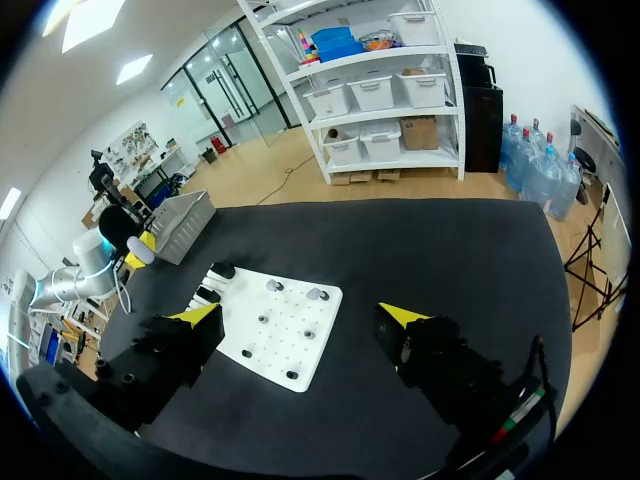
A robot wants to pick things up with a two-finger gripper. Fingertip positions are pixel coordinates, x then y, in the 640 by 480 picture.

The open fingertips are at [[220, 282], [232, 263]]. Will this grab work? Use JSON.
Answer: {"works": true}

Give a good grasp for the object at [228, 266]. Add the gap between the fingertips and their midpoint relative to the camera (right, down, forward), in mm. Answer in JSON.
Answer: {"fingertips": [[215, 285], [235, 258]], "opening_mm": 70, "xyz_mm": [-163, 78, 397]}

